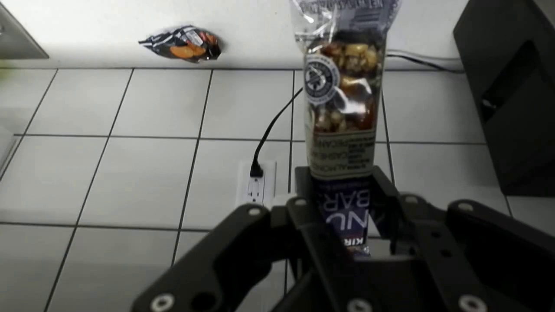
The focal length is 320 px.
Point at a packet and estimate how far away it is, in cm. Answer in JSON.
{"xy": [185, 42], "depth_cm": 65.9}
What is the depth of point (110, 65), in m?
0.810
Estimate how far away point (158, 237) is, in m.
0.580
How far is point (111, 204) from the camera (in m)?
0.615
